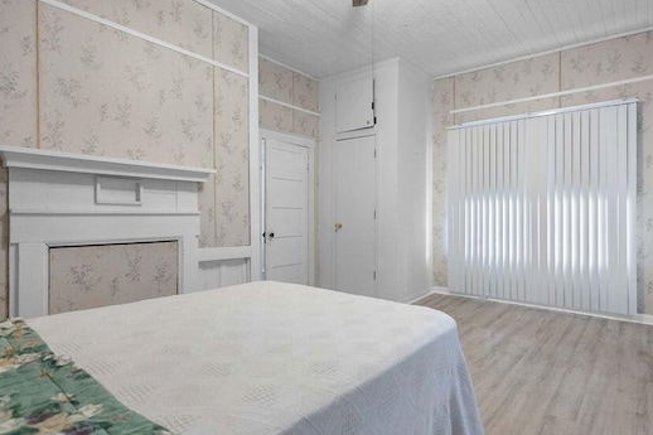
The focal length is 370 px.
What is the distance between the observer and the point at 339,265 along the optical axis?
15.2 feet

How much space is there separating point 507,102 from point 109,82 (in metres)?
3.88

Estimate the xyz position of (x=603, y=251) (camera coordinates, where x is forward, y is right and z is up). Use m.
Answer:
(3.40, 2.74, -0.34)

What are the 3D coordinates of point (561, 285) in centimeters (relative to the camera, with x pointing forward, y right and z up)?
(365, 249, -72)

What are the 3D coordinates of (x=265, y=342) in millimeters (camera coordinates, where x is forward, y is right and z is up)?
(1166, -191, -399)

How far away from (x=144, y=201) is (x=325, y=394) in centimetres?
228

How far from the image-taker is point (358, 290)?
4.45m

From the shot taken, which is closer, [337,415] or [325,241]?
[337,415]

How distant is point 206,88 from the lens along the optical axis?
3.08 meters

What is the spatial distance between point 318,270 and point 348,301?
3.20m

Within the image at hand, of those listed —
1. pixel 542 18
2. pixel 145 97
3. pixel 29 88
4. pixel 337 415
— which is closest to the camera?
pixel 337 415

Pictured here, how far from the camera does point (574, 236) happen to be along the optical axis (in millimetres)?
3578

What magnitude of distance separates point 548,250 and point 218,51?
375 centimetres

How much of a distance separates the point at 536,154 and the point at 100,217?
159 inches

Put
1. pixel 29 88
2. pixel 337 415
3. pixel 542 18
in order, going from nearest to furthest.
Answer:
pixel 337 415 → pixel 29 88 → pixel 542 18

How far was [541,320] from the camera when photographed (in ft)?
11.2

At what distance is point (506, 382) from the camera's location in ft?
7.22

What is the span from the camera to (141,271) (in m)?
2.66

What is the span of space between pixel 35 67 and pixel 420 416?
2.74 meters

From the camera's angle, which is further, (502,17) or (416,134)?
(416,134)

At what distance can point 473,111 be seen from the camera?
4.39m

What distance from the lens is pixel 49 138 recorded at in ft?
7.64

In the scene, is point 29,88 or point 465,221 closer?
point 29,88
